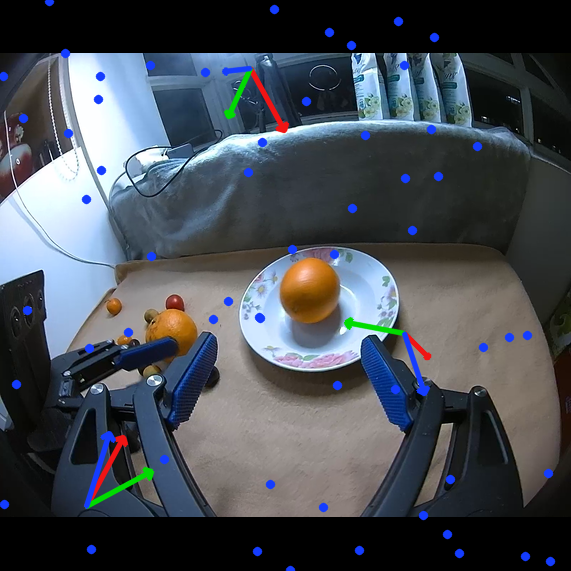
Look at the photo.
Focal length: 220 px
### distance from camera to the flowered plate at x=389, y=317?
roughly 19.6cm

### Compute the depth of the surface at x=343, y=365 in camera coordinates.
roughly 17.3cm

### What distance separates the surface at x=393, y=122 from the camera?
roughly 19.6cm

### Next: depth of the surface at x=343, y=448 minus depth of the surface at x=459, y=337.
roughly -3.9cm

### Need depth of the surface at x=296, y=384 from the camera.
roughly 19.8cm

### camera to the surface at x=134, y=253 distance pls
roughly 45.6cm

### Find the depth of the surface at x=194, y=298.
roughly 33.5cm

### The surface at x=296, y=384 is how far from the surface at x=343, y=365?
roughly 5.6cm

